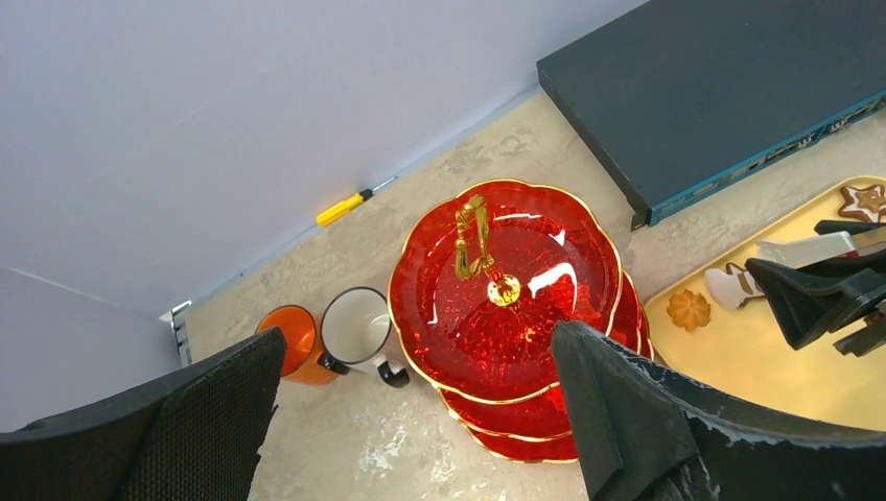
Q1. From the camera's view, if the gripper moved a little rightward, would the space between it and the gold handle at (x=503, y=291) get larger or smaller?
A1. smaller

Q2. Turn the image a quarter turn counterclockwise. Which of the orange mug at (x=311, y=367) or the gold handle at (x=503, y=291) would then be further left?
A2. the gold handle

Q3. Suppose the image is mirrored so that its left and right trade places. Is the flower-shaped cookie at (x=688, y=305) then on the left or right side?
A3. left

Q4. If this image were shown on a transparent display and viewed from its front, is the orange mug at (x=311, y=367) to the left or right of the flower-shaped cookie at (x=688, y=305)?
A4. left

Q5. With two side-by-side cameras at this spot, which would have the smaller pixel offset between views: the gold handle at (x=503, y=291) or the white mug at (x=360, y=341)?
A5. the white mug

Q6. Suppose the orange mug at (x=311, y=367) gets carried past the gold handle at (x=503, y=291) to its far side. Would it go left or right across the image?
A6. right

